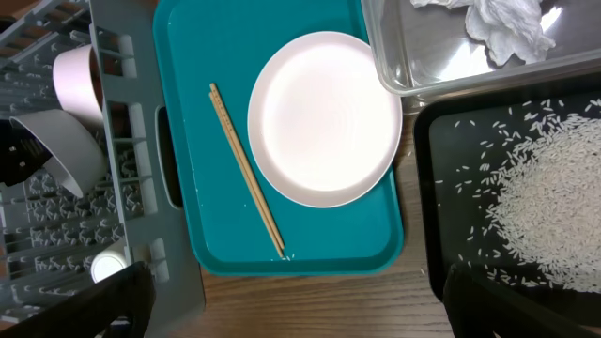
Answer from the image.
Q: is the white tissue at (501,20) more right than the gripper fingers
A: yes
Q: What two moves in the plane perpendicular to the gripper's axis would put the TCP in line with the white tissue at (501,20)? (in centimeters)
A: It's 15.3 cm right and 7.8 cm up.
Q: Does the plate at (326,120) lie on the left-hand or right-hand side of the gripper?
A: Right!
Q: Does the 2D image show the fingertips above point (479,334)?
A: Yes.
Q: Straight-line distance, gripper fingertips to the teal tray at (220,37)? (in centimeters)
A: Estimated at 39.3 cm.
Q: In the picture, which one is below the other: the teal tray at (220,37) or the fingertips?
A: The fingertips appear below the teal tray at (220,37) in the picture.
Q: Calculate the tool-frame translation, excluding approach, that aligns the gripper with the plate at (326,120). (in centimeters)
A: Shift 3.0 cm right and 2.4 cm down.
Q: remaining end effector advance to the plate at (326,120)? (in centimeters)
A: Close to 26.7 cm.
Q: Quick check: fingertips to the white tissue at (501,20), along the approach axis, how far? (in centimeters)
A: 18.3 cm in the pointing direction.
